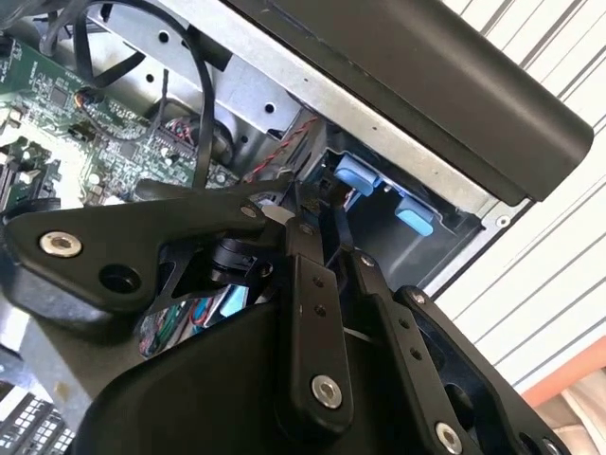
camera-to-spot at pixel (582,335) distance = 37.7 centimetres
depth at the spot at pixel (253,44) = 11.6 centimetres
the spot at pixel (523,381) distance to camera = 41.1 centimetres
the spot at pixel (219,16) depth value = 11.3 centimetres
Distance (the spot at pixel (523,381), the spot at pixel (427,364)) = 41.8 centimetres
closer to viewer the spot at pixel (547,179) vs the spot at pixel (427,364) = The spot at pixel (427,364)
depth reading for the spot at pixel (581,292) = 35.3 centimetres
